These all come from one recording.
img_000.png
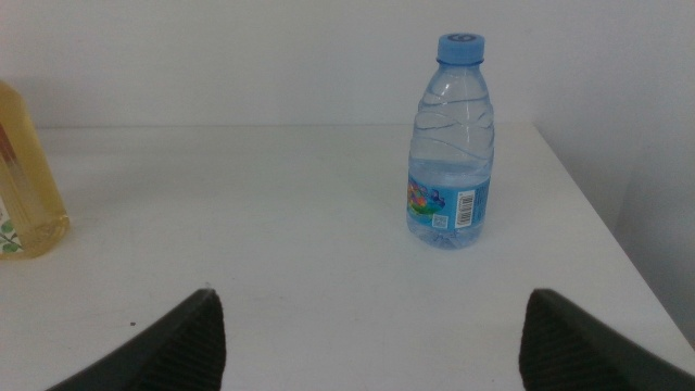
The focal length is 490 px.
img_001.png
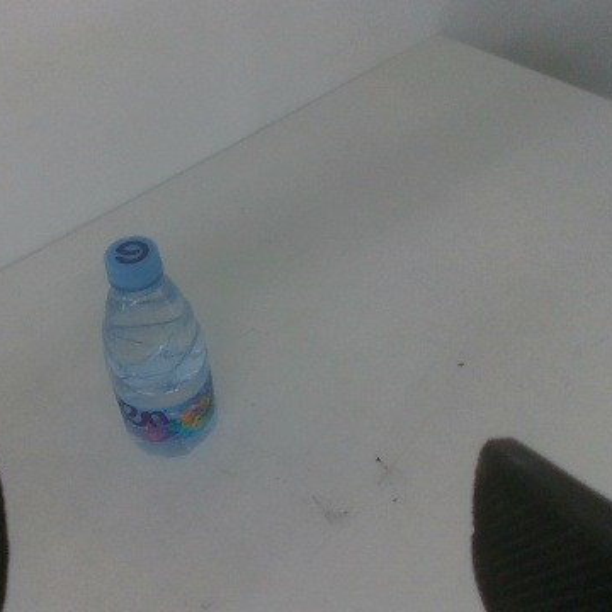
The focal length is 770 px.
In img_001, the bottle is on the left.
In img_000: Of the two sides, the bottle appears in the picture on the right.
